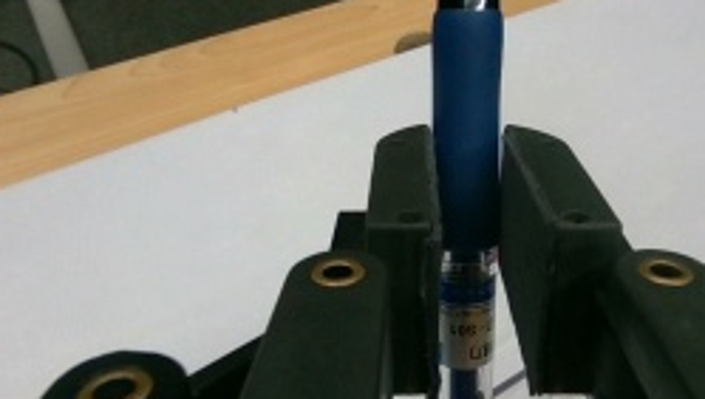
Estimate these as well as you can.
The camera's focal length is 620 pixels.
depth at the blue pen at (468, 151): 9.1 centimeters
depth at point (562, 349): 7.3 centimeters
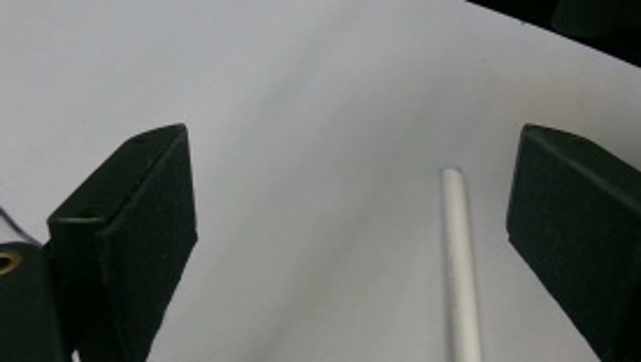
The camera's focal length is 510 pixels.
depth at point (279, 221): 27.9 centimeters
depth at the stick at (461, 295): 25.1 centimeters
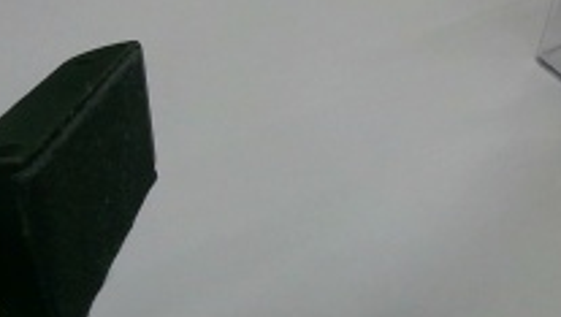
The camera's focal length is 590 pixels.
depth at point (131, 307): 20.7 centimeters
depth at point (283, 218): 22.8 centimeters
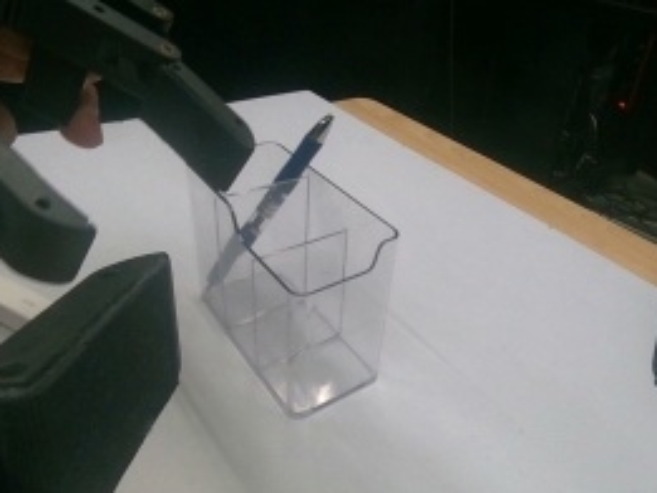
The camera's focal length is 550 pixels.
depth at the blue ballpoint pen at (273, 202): 31.9 centimeters
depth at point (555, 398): 31.6 centimeters
